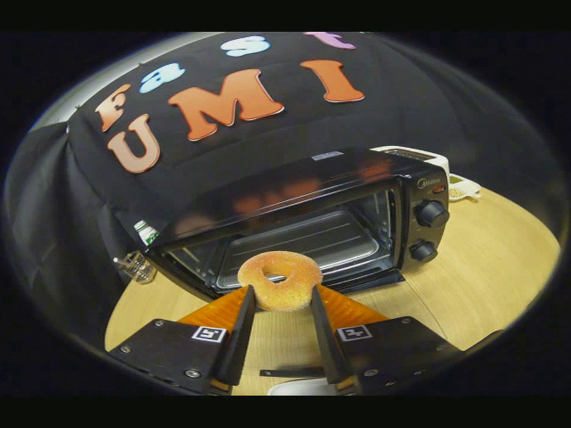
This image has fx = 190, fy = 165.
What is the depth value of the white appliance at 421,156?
Depth: 32.4 cm.
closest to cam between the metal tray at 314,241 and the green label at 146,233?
The metal tray is the nearer one.
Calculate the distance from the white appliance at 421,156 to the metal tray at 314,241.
It comes to 31.4 cm.
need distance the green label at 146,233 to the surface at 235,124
That's roughly 53.2 cm.
